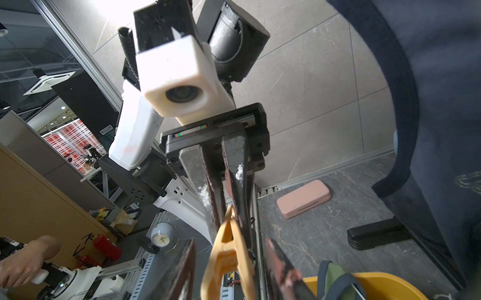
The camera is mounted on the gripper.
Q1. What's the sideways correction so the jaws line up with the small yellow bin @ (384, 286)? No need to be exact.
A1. 27 cm to the right.

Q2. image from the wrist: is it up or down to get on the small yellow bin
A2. Down.

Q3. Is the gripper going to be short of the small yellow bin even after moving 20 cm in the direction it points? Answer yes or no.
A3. No.

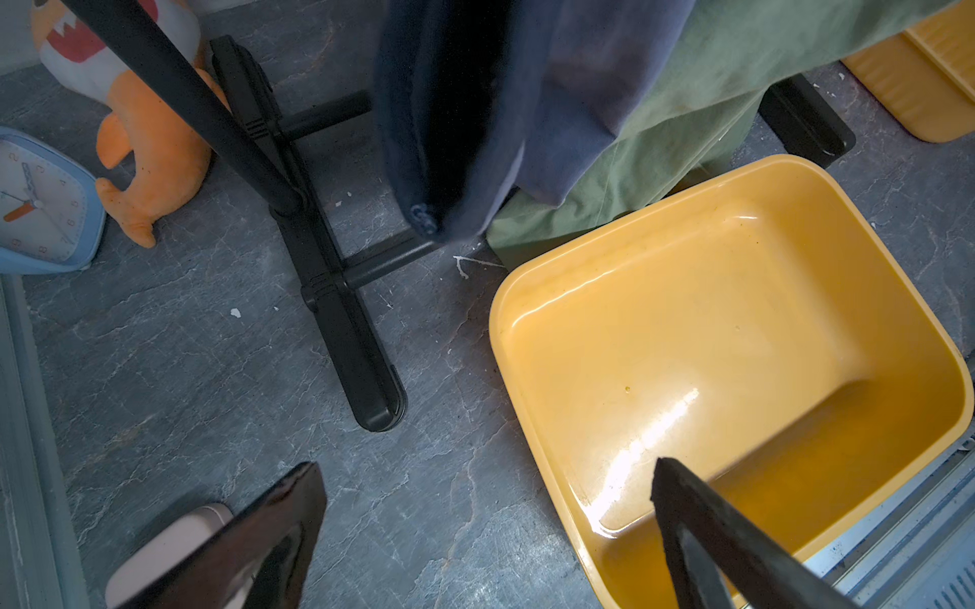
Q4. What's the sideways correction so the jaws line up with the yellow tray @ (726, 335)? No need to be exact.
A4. 23 cm to the right.

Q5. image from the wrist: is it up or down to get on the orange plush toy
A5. Up.

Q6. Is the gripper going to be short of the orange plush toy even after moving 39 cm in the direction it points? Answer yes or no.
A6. No.

